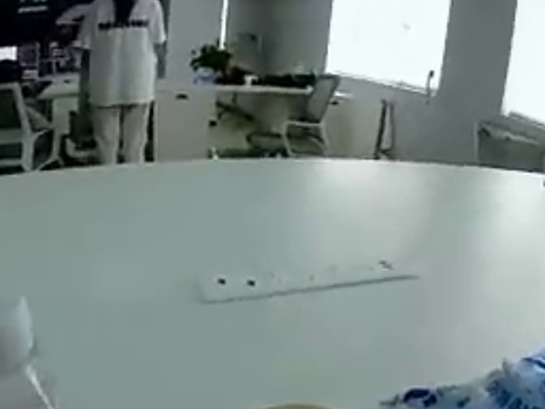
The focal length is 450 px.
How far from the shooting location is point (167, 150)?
10.528 feet

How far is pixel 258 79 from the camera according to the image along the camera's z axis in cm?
367.8

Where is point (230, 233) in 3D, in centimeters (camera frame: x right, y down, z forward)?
(-6.0, 4.1, 64.8)

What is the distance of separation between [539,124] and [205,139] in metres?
2.349

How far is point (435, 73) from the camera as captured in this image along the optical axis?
10.924 ft

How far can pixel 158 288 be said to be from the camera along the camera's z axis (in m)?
0.484

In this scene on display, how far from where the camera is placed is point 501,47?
105.95 inches

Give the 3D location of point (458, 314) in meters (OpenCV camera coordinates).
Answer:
(0.222, 0.123, 0.488)

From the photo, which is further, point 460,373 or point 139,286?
point 139,286

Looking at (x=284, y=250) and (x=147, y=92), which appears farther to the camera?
(x=147, y=92)

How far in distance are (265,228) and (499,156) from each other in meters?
2.074

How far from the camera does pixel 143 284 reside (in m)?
0.488

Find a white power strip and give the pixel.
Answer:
(309, 280)

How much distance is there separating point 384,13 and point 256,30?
2.833 m

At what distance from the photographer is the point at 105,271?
509mm

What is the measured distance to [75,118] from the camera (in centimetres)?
264.8

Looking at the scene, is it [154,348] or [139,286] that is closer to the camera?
[154,348]

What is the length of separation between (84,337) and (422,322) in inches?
14.03

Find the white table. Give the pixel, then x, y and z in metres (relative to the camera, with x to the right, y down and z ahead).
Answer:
[216, 356], at (-0.051, 0.134, 0.381)

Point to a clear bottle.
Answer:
(5, 403)
